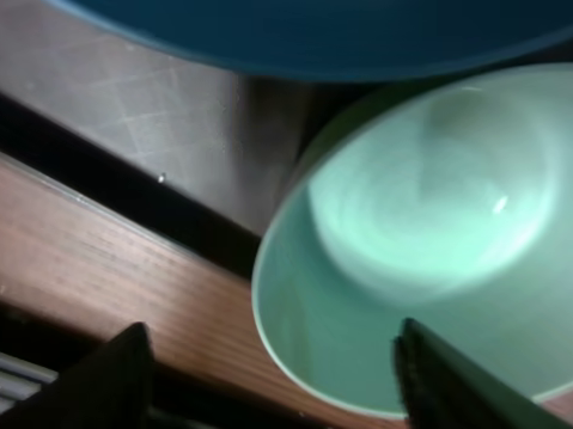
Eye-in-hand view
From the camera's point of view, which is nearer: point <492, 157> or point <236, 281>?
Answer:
point <492, 157>
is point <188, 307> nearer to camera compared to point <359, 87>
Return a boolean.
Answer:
False
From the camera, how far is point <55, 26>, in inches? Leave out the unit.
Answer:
4.3
